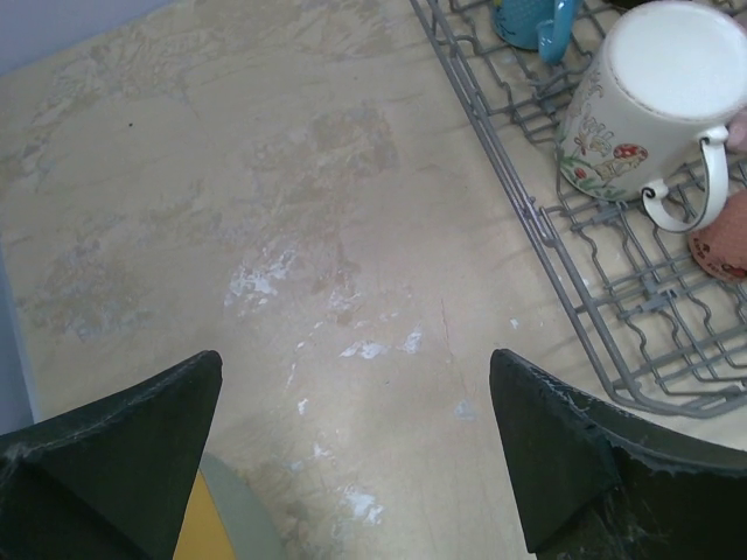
What's the horizontal offset of the tan cup at 719,244 from the tool tip in this view, in cm? Return JSON. Count right as positive.
Answer: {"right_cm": 27.3}
What's the horizontal offset of the cream mug at 660,92 from the tool tip in this view, in cm? Return JSON. Use signs: + is right.
Answer: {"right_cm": 19.4}
Tell me how much farther the gripper must advance to line up with the cream mug at 660,92. Measure in cm. Return JSON.
Answer: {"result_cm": 20.9}
Depth estimate for the tan cup at 719,244, please. Measure in cm. Return JSON.
Answer: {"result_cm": 34.8}
